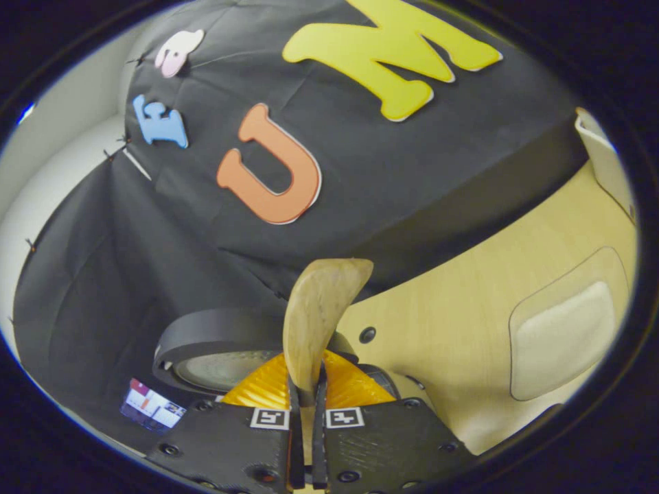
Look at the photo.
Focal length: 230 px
Query: Which is the closer of the two, the point at (275,160) or the point at (423,407)?
(A) the point at (275,160) (B) the point at (423,407)
Result: B
Query: Quick one: depth of the point at (171,198)?
(A) 543.0 cm (B) 74.2 cm (C) 279.6 cm (D) 144.0 cm
Result: B
Query: What's the range from the camera to the point at (350,367)?
(A) 7.4 cm (B) 10.6 cm (C) 5.2 cm
Result: B
Query: So how far away from us is the point at (128,230) in this picture?
(A) 165.1 cm (B) 36.0 cm (C) 77.1 cm
Result: C
Query: I'd like the distance from the camera to the point at (450,154).
(A) 7.2 cm (B) 37.7 cm (C) 21.7 cm (D) 12.5 cm
Result: B
Query: What's the length of the vector from the point at (371,125) to the point at (128,230)?
(A) 54.6 cm (B) 113.4 cm
Result: B
Query: the depth at the point at (371,125)?
(A) 27.9 cm (B) 39.5 cm
Result: B
